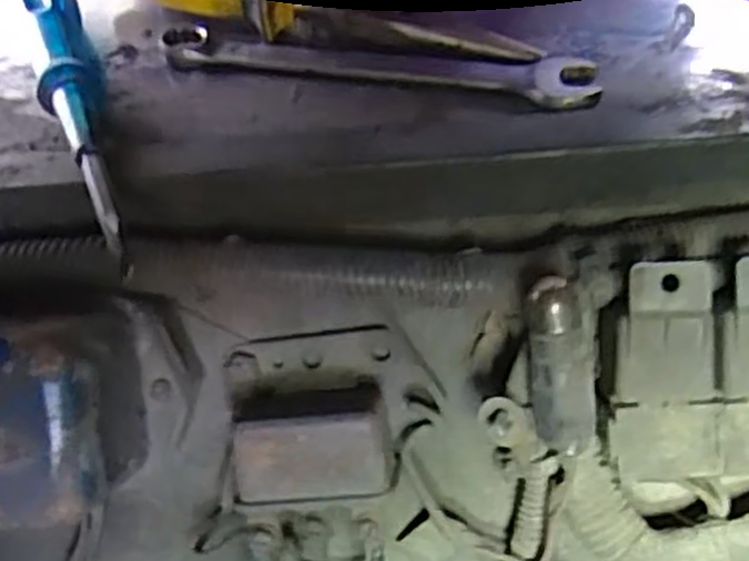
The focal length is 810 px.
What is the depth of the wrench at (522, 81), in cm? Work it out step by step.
Edges: (168, 61), (598, 84)
True size across the line of sight ≈ 16.0 cm
Size in the image = √((598 - 168)² + (84 - 61)²) = 431 px
Depth = focal length × true size / size in the image = 810 × 16.0 / 431 = 30.1 cm
